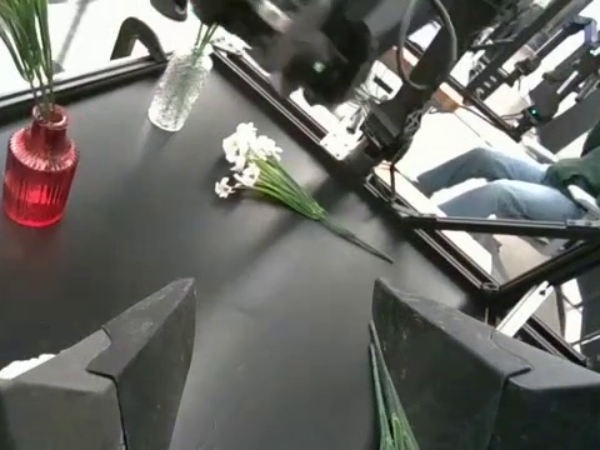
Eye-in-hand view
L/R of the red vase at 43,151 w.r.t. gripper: left
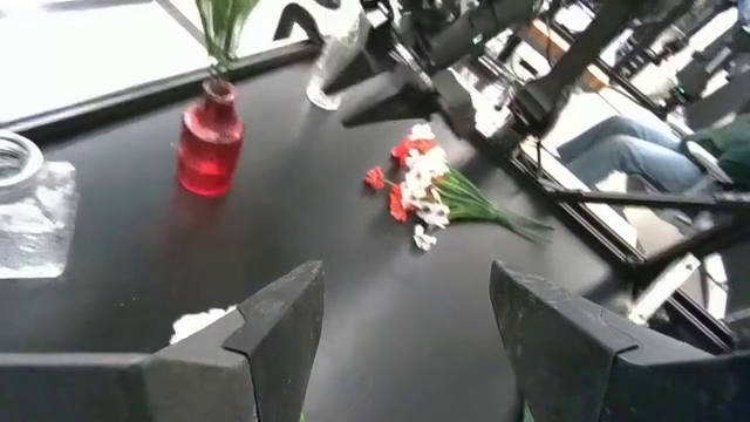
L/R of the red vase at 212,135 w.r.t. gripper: left
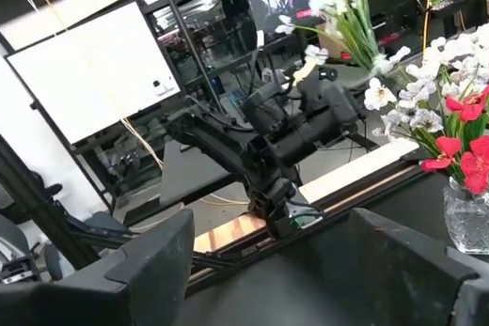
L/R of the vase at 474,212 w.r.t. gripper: right
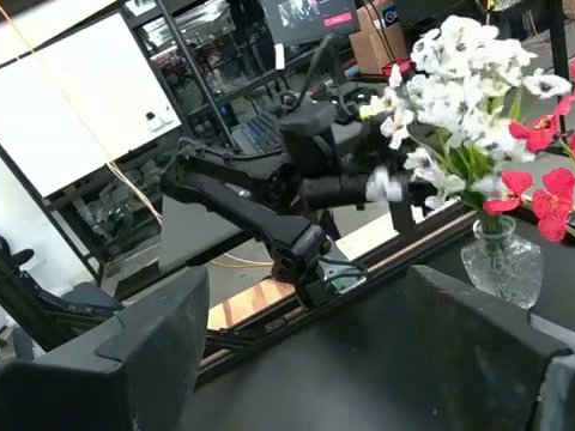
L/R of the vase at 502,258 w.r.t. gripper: right
